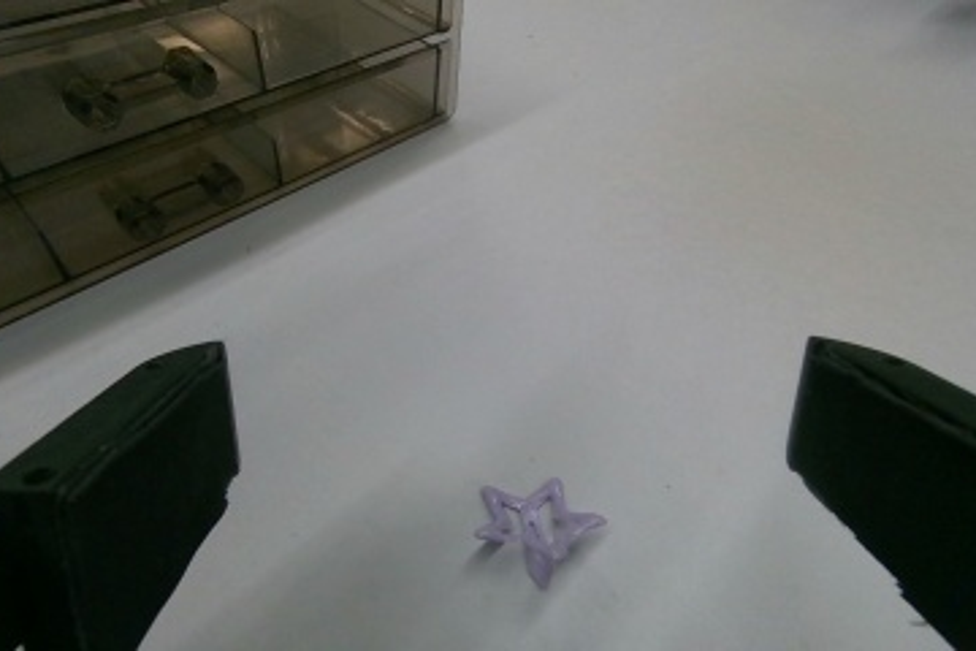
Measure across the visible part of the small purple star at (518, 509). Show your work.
Real size ≈ 2.4 cm
Opposite edges: (490, 486), (570, 551)
Size in the image = √((570 - 490)² + (551 - 486)²) = 103 px
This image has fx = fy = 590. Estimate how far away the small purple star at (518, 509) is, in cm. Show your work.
Distance = focal length · real size / size in the image = 590 · 2.4 / 103 = 13.7 cm
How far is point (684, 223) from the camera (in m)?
0.214
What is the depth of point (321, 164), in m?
0.208
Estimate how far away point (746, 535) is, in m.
0.141
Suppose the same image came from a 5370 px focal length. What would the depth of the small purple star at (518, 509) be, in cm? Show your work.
Distance = focal length · real size / size in the image = 5370 · 2.4 / 103 = 125.1 cm
